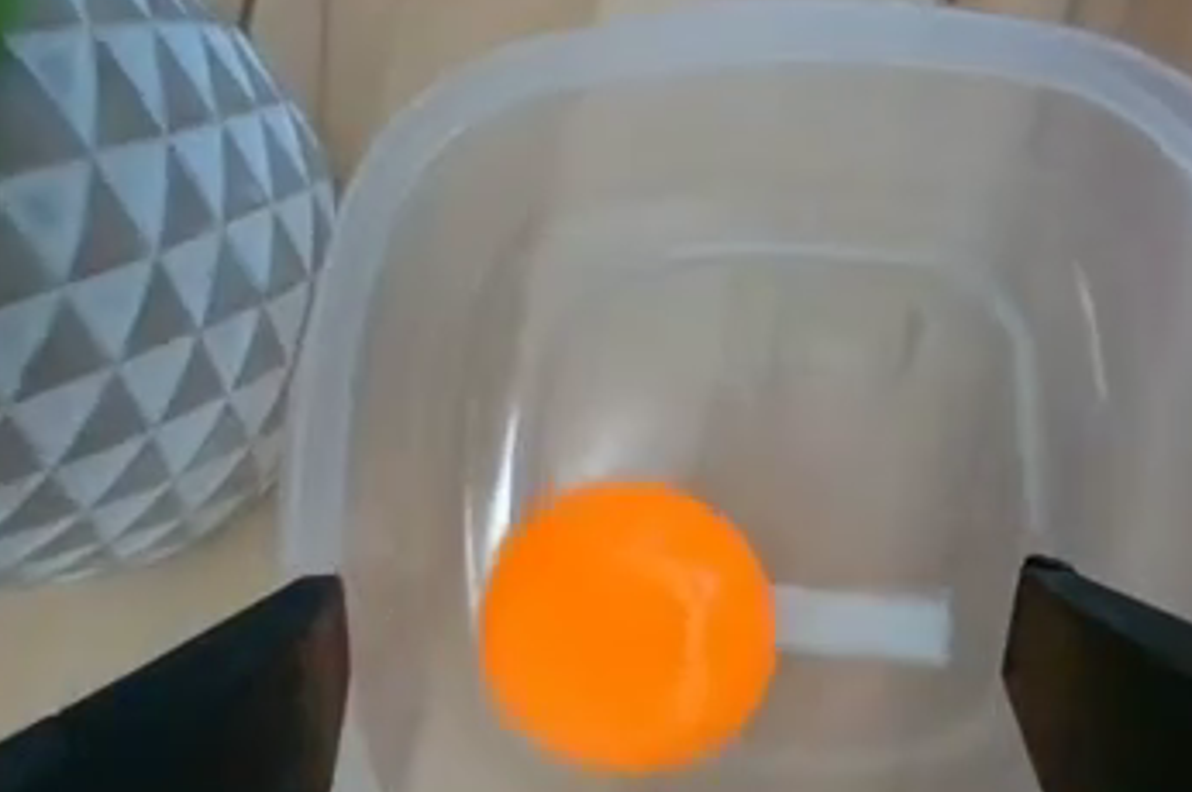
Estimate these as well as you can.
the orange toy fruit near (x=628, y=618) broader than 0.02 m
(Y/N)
Y

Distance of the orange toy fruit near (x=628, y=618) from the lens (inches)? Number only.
7.2

